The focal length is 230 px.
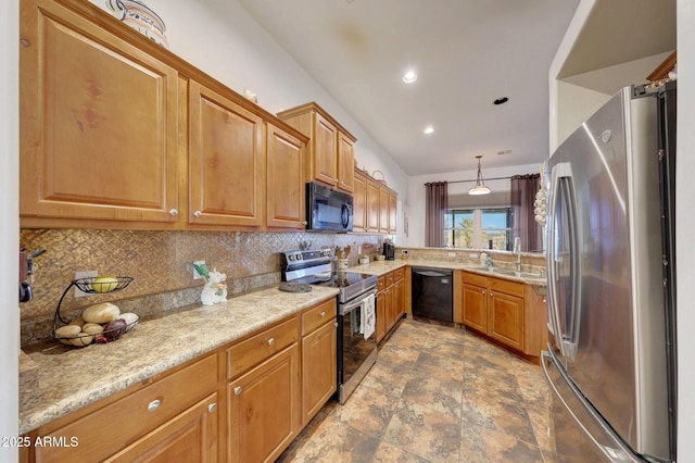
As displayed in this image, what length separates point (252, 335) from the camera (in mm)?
1131

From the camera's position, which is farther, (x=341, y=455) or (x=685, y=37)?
(x=341, y=455)

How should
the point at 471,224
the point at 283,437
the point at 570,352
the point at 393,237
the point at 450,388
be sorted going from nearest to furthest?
the point at 570,352 → the point at 283,437 → the point at 450,388 → the point at 393,237 → the point at 471,224

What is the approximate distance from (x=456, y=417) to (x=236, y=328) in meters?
1.74

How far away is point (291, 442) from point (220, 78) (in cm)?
248

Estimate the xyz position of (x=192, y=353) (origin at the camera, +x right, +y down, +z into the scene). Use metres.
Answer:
(-0.57, 0.45, 0.87)

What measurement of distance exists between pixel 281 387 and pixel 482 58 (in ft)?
10.1

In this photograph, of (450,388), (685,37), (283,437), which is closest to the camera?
(685,37)

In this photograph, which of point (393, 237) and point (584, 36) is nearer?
point (584, 36)

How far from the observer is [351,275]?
242 cm

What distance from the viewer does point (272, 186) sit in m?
1.60

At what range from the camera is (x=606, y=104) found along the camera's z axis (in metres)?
0.79

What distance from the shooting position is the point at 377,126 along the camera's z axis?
364 cm

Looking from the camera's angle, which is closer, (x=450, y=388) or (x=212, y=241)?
(x=212, y=241)

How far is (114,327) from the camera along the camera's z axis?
0.92m

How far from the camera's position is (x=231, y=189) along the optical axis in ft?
4.36

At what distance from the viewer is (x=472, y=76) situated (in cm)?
241

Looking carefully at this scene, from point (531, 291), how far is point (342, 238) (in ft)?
7.31

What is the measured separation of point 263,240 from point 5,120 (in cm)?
154

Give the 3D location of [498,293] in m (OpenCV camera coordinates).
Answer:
(1.86, 0.77, 2.87)

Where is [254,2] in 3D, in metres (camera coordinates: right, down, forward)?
(-0.69, -1.69, 1.73)

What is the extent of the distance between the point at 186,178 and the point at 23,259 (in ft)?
1.95

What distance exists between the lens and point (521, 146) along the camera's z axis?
4.25 meters
